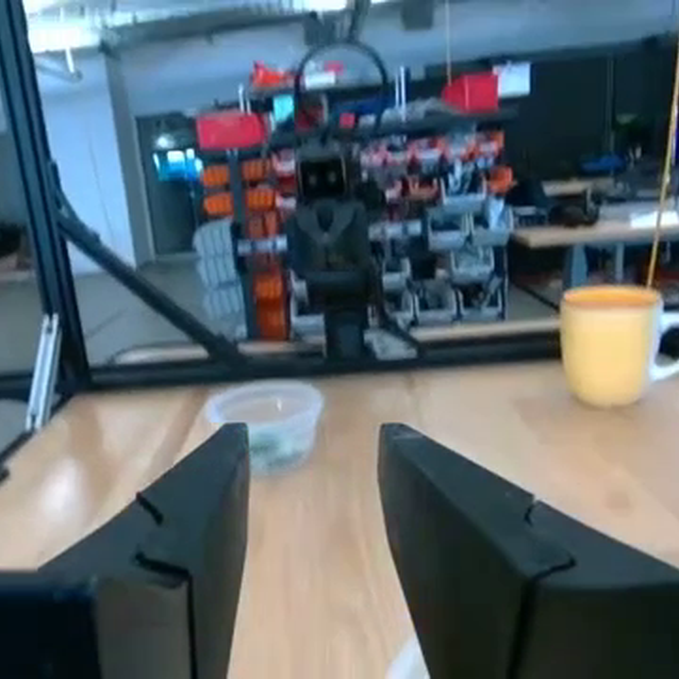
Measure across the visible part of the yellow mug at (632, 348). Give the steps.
Real span ≈ 10.9 cm
Opposite edges: (632, 287), (632, 402)
Span in the image = 402 − 287 = 115 px
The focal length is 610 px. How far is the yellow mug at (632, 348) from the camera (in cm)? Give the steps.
Distance = focal length × real span / span in the image = 610 × 10.9 / 115 = 57.8 cm
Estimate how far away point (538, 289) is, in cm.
367.9
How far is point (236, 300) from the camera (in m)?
2.720
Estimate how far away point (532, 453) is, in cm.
51.3
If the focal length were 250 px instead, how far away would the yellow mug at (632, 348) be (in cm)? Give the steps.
Distance = focal length × real span / span in the image = 250 × 10.9 / 115 = 23.7 cm
